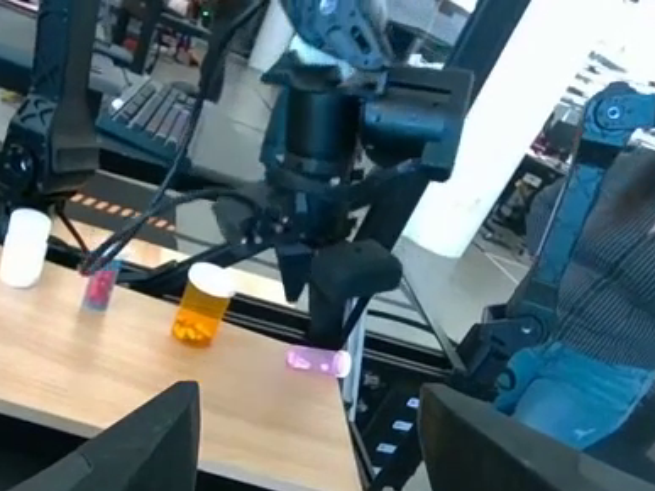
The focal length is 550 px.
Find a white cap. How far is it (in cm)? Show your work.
Pixel: (29, 222)
Endpoints: (17, 286), (32, 211)
Size in pixels = sqrt((32 - 17)^2 + (286 - 211)^2) = 76 px
True size ≈ 6.3 cm
Depth = focal length * true size / size in pixels = 550 * 6.3 / 76 = 45.6 cm
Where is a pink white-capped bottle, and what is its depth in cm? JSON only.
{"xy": [308, 358], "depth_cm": 53.6}
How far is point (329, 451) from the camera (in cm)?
44.3
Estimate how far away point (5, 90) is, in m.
0.749
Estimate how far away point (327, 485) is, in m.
0.409
